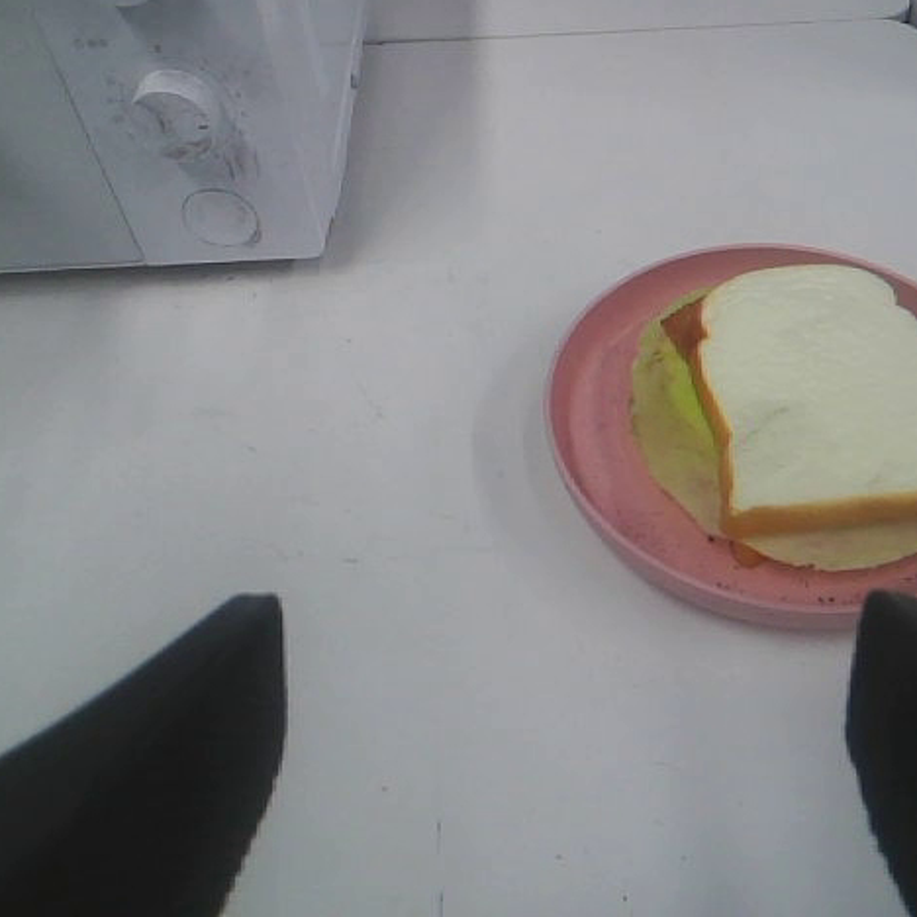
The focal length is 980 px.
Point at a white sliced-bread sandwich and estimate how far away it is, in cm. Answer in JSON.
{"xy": [841, 426], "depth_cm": 39.9}
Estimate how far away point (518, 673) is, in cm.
38.5
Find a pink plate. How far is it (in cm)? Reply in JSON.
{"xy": [655, 535], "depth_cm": 41.7}
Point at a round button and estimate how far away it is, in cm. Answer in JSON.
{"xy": [220, 216], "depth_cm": 49.2}
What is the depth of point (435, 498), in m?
0.439
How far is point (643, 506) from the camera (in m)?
0.426
